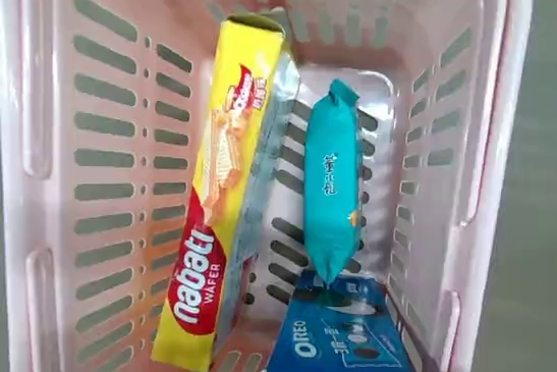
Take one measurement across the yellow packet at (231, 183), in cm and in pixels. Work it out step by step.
Physical span ~ 20.4 cm
Edges: (192, 371), (267, 17)
Span in the image = sqrt((267 - 192)**2 + (371 - 17)**2) = 362 px
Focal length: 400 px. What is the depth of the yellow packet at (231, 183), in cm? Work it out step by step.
Depth = focal length * physical span / span in the image = 400 * 20.4 / 362 = 22.5 cm
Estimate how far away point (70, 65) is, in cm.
17.2
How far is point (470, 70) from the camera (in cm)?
15.8
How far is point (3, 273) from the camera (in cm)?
32.8
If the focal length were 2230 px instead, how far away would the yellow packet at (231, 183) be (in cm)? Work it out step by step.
Depth = focal length * physical span / span in the image = 2230 * 20.4 / 362 = 125.7 cm
